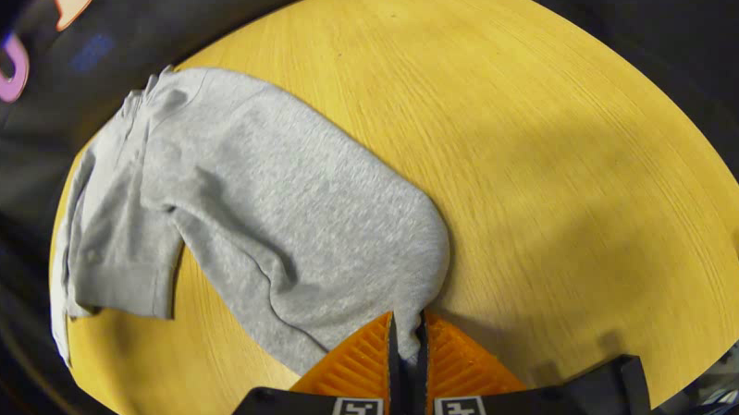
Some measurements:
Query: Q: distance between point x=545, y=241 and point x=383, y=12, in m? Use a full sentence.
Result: From point x=545, y=241 to point x=383, y=12 it is 0.375 m.
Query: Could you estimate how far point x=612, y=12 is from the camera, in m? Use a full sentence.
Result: From the lens, point x=612, y=12 is about 0.324 m away.
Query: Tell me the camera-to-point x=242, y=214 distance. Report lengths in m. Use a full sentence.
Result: From the lens, point x=242, y=214 is about 0.213 m away.
